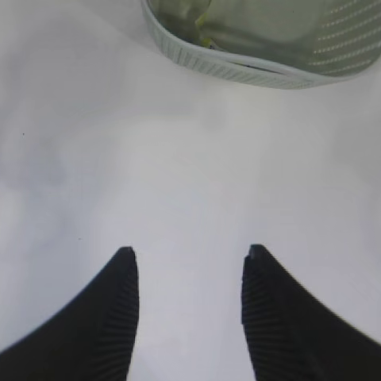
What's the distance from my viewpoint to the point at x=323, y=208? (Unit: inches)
12.5 inches
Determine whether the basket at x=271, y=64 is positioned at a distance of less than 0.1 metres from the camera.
No
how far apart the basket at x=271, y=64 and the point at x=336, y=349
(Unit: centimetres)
17.6 centimetres
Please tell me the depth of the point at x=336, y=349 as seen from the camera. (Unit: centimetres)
6.8 centimetres
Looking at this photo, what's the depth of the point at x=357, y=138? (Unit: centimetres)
32.0 centimetres
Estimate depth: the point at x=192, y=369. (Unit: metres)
0.310 metres
